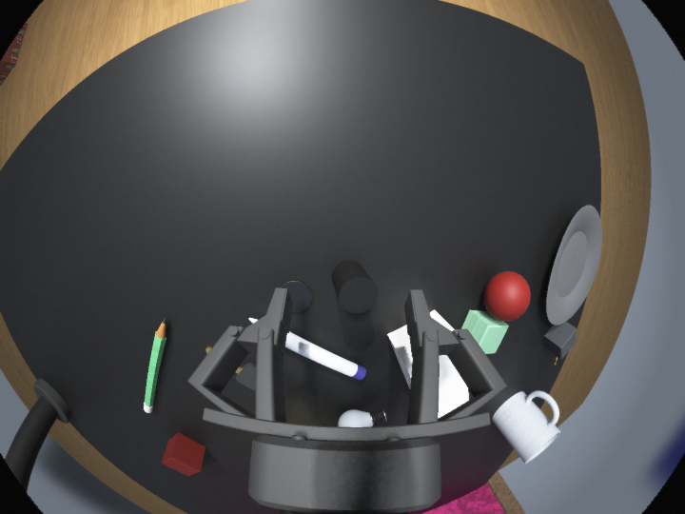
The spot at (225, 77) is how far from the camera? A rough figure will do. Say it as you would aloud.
Eleven centimetres.
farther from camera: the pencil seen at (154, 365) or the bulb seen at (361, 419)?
The bulb.
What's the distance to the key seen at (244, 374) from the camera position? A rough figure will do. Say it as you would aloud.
Seventeen centimetres.
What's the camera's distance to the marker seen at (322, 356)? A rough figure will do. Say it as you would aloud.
Seventeen centimetres.
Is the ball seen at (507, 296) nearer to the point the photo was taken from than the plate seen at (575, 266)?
Yes.
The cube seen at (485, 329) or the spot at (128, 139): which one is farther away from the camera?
The cube seen at (485, 329).
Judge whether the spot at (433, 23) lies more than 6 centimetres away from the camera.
Yes.
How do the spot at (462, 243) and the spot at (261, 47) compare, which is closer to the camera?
The spot at (261, 47).
